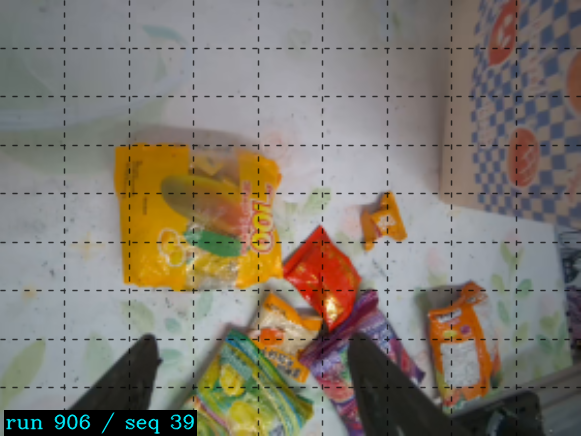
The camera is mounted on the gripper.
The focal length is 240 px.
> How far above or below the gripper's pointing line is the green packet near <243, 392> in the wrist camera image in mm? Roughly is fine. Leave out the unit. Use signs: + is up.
-194
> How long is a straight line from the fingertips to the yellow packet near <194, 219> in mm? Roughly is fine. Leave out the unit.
152
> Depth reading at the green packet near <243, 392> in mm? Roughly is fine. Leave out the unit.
262
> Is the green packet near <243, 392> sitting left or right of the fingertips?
left
